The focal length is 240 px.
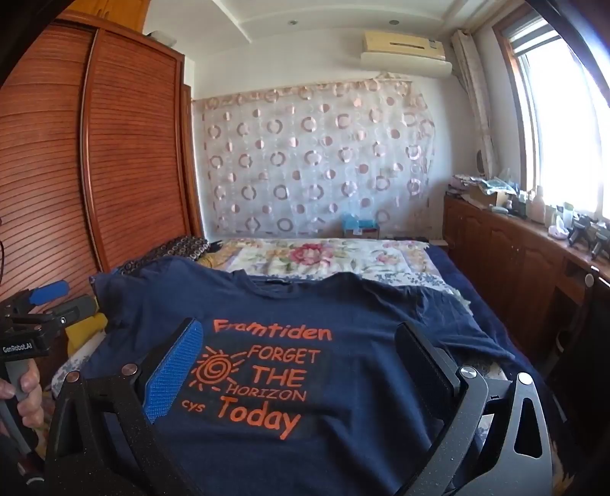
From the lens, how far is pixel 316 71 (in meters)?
1.680

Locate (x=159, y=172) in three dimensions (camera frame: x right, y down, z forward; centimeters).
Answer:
(-74.6, -43.2, 104.6)

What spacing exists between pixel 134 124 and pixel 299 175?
1501 mm

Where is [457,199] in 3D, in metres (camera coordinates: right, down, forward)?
(1.374, -0.463, 1.668)

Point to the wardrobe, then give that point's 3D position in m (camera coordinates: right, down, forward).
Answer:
(134, 153), at (-0.780, -0.472, 0.836)

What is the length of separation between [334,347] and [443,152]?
2237 millimetres

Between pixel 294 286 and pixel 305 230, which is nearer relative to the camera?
pixel 294 286

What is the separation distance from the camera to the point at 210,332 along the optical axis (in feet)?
1.134

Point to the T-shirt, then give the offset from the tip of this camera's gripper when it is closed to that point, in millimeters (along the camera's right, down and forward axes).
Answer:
[343,305], offset (78, 57, 274)

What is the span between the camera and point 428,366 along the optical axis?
0.235ft

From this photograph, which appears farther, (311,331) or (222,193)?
(222,193)

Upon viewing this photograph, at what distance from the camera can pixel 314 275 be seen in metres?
1.115

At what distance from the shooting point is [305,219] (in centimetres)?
220.3

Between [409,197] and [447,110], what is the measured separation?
0.997 metres

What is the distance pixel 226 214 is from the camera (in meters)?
2.300

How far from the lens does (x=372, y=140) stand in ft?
6.071

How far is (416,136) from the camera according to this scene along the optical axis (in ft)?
5.731

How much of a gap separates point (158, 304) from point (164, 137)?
1.110 m

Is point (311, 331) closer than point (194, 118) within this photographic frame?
Yes
